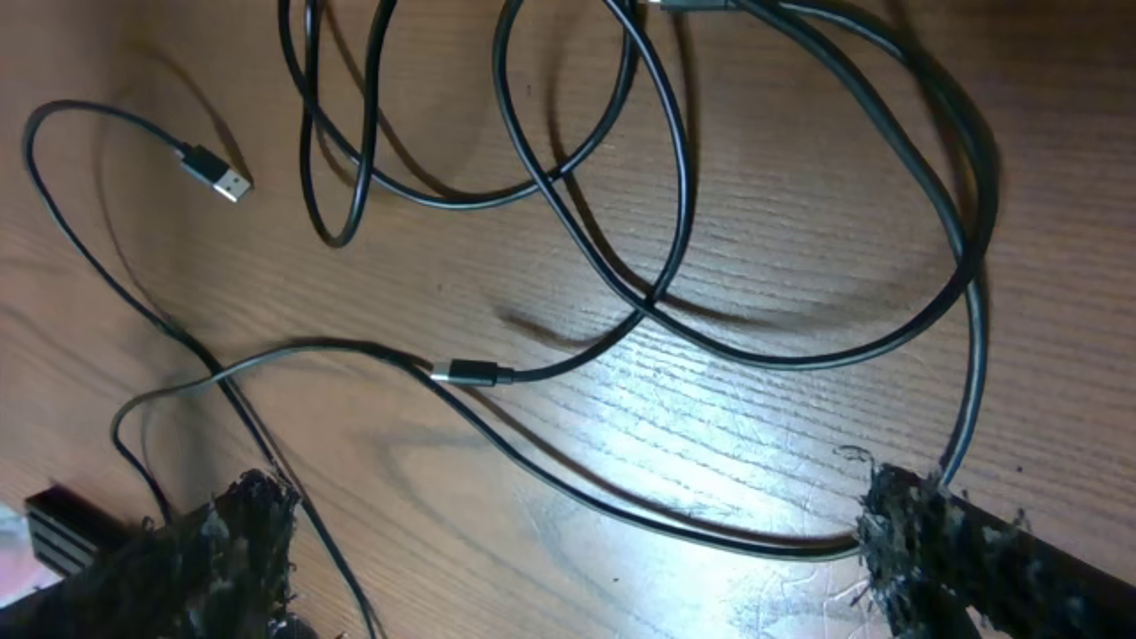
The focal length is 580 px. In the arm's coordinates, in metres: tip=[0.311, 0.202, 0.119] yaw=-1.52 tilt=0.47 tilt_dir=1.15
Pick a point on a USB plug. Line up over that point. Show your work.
USB plug: pixel (206, 167)
Going straight down, the gripper lands at: (705, 350)
Offset right in the picture ≈ -0.245 m
Offset up in the picture ≈ 0.064 m
Picture right, in the arm's axes = (cos(yaw), sin(yaw)) = (cos(-1.52), sin(-1.52)) = (0.051, -0.999)
Picture up, in the arm's axes = (-sin(yaw), cos(yaw)) = (0.999, 0.051)
Move = offset right × picture right + offset up × picture up = -0.245 × (0.051, -0.999) + 0.064 × (0.999, 0.051) = (0.051, 0.248) m
New position = tip + move = (0.311, 0.202) + (0.051, 0.248) = (0.362, 0.450) m
Length of the move = √(0.051² + 0.248²) = 0.253 m
Lined up before the move (within 0.02 m)? 0.253 ≥ 0.02, so no
